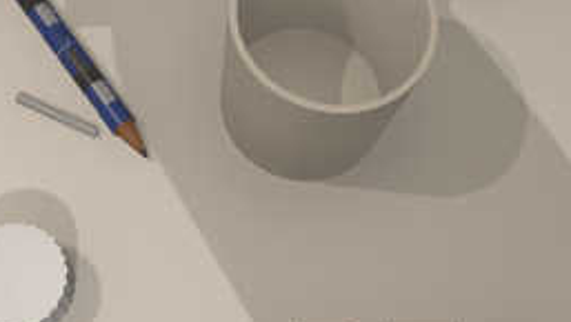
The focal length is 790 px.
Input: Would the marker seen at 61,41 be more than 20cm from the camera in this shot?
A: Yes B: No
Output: A: Yes
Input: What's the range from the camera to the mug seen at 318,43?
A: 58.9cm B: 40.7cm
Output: B: 40.7cm
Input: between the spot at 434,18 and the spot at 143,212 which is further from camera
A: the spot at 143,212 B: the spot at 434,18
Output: A: the spot at 143,212
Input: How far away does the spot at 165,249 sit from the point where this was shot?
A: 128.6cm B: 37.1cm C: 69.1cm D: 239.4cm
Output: B: 37.1cm
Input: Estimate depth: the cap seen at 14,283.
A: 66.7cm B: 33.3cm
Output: B: 33.3cm
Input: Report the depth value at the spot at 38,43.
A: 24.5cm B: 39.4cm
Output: B: 39.4cm
